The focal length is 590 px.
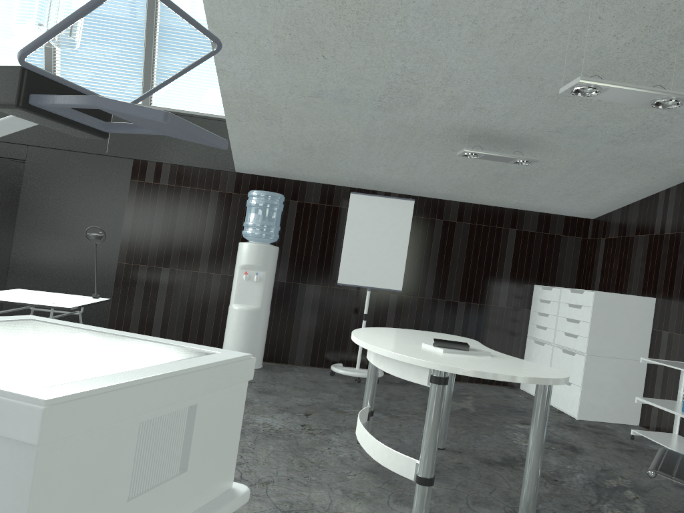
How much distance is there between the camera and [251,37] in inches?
142

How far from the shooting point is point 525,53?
3.46 m

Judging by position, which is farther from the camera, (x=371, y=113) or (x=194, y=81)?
(x=194, y=81)

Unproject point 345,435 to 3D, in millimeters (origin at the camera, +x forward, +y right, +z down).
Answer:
(3983, 25, 1201)

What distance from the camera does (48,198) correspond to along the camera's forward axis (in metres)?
6.15

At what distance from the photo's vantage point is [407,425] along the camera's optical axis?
175 inches

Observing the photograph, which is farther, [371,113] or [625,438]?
[625,438]

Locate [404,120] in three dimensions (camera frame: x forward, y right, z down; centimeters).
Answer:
(457, 48, -105)

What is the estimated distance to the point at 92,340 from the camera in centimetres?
108

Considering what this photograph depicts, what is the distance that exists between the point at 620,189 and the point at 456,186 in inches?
60.5

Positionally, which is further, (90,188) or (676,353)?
(90,188)

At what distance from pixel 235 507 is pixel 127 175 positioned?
570cm

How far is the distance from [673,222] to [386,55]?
3.29 m

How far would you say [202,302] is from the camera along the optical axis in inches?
247

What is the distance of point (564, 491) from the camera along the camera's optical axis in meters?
3.39

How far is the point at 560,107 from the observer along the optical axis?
408 centimetres

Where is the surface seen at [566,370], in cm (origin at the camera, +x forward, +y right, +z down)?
(563, 213, 108)

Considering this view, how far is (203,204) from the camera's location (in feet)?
20.6

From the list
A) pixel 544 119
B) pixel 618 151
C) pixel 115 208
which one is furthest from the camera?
pixel 115 208

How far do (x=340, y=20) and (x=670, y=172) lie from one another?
3.35 metres

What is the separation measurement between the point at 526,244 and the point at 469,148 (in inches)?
94.5

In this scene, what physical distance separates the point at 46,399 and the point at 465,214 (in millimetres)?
6171

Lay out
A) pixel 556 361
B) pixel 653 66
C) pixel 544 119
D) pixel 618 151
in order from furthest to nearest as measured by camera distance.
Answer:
1. pixel 556 361
2. pixel 618 151
3. pixel 544 119
4. pixel 653 66
